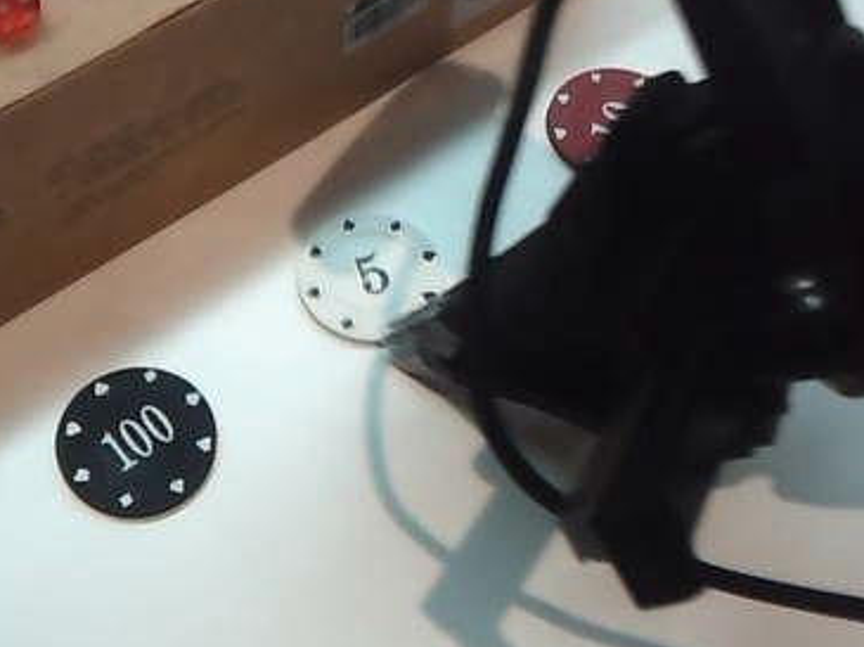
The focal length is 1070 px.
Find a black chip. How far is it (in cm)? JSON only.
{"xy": [140, 425], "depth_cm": 25.9}
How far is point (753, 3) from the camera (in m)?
0.147
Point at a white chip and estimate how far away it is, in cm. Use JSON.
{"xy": [365, 271], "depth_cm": 28.0}
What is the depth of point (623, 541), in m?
0.155
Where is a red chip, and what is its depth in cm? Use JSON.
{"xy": [592, 98], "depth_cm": 30.4}
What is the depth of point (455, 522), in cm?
25.2
